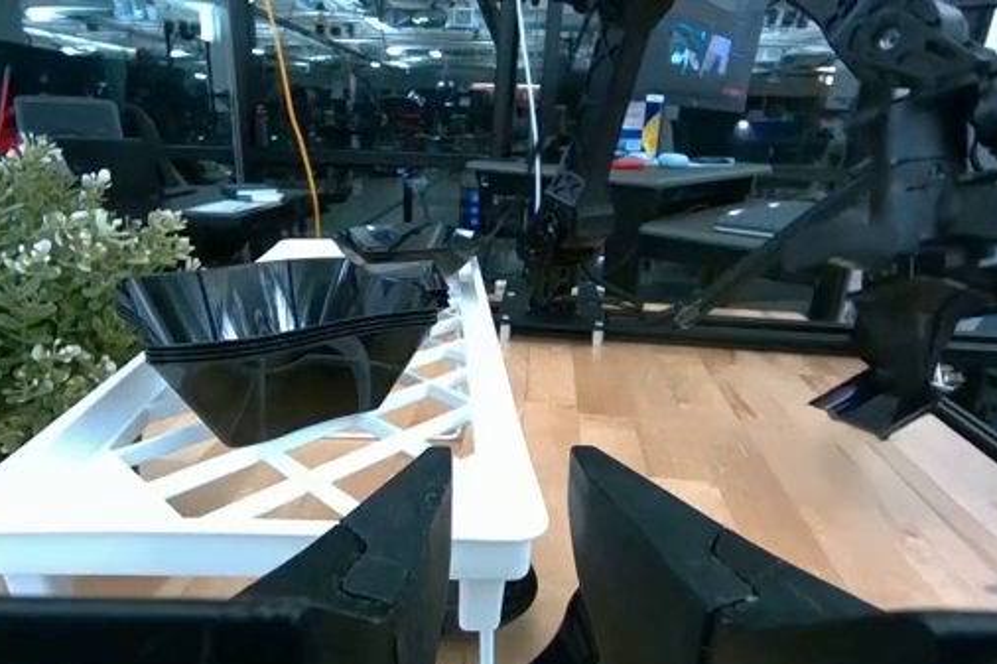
Where's the fluted black dish at 292,337 relative to the claw, left or right?
left
I want to know how far the fluted black dish at 292,337 is from the camera. Report lengths in cm. Just the number.
17.5
